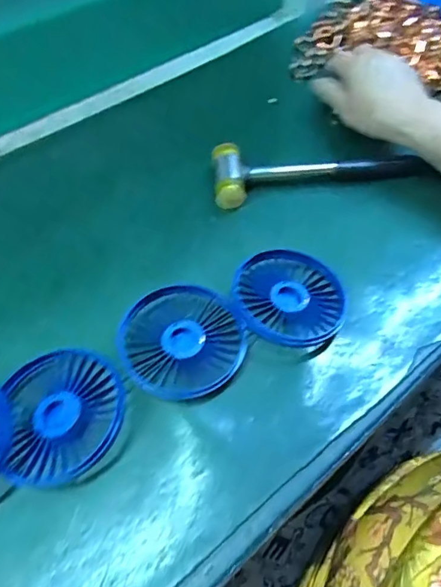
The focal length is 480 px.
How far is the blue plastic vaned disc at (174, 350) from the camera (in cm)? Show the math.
Edge pixels: (116, 341), (248, 341)
Real span: about 9.5 cm
Span in the image = 248 - 116 = 132 px
Distance from the camera = focal length * real span / span in the image = 480 * 9.5 / 132 = 34.5 cm
